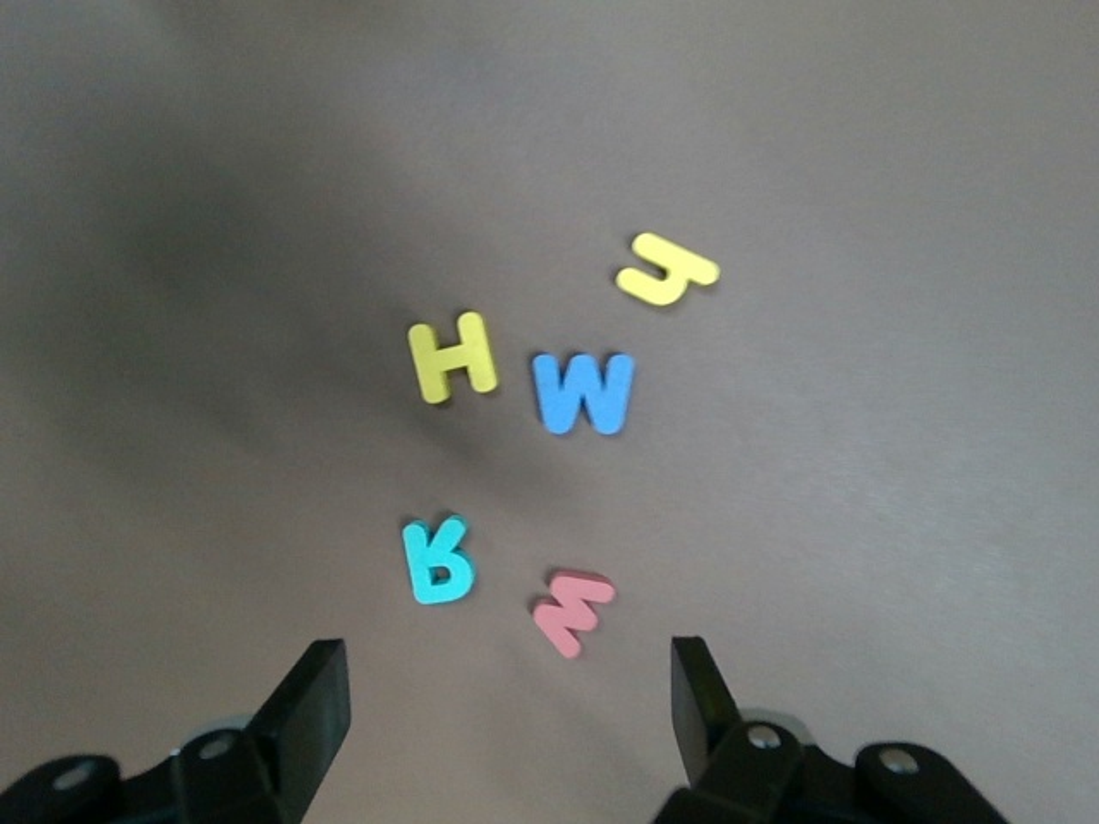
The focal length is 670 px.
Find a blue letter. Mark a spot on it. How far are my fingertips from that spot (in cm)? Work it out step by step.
Where the fingertips would meet: at (509, 656), depth ≈ 16.4 cm
Blue letter: at (586, 387), depth ≈ 26.0 cm
Forward = object depth - fingertip depth = 26.0 - 16.4 = 9.6 cm
Right of the fingertips ≈ 2.4 cm
Down from the fingertips ≈ -7.1 cm
Total distance = √(forward² + right² + down²) = √(9.6² + 2.4² + (-7.1)²) = 12.2 cm
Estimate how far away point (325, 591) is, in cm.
28.3
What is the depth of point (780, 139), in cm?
25.3
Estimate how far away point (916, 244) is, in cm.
25.4
